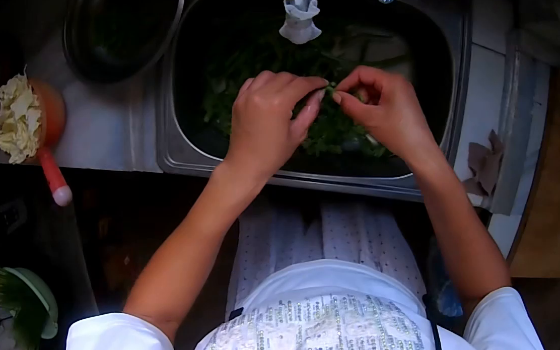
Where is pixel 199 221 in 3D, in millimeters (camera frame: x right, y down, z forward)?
(-83, 48, 312)

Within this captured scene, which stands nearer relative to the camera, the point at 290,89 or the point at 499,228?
the point at 290,89

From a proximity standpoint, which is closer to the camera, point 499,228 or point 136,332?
point 136,332

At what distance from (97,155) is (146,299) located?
0.371 metres

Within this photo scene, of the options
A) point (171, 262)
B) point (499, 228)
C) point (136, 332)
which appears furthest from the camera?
point (499, 228)

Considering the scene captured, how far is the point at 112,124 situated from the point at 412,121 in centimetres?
52.0

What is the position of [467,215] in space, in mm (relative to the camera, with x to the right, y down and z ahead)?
(199, 39, 284)

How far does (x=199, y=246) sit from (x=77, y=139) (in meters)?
0.436

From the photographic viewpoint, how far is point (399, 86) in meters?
0.287

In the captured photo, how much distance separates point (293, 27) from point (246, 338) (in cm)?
27.9

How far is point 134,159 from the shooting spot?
0.547 meters

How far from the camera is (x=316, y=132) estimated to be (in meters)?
0.591

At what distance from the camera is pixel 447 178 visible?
27.8 cm

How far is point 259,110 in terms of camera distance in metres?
0.289

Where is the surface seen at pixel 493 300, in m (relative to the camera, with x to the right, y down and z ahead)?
(0.243, 0.134, 0.268)

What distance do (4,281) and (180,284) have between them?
3.348 ft

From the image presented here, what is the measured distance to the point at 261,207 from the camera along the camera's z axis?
719 millimetres

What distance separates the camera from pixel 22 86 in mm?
423

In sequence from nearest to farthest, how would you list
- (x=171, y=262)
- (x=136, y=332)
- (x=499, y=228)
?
(x=136, y=332)
(x=171, y=262)
(x=499, y=228)

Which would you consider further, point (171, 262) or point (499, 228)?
point (499, 228)

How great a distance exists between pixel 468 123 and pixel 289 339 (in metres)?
0.464

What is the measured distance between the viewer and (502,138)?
47.1cm

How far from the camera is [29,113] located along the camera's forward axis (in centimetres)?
42.1
